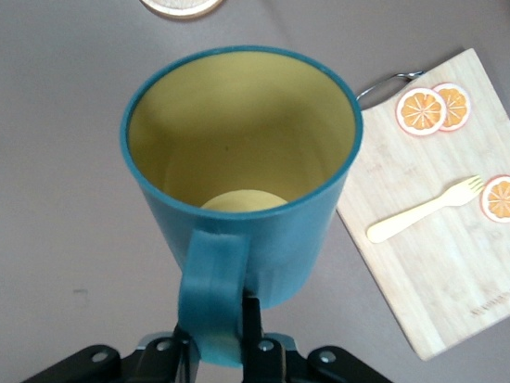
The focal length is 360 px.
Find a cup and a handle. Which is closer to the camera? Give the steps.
Cup: pixel (240, 137), depth ≈ 17.9 cm
Handle: pixel (214, 272), depth ≈ 10.4 cm
Depths: 10.4 < 17.9
Closer: handle
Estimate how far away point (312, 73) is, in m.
0.140
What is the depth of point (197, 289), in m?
0.103
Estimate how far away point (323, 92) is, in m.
0.140
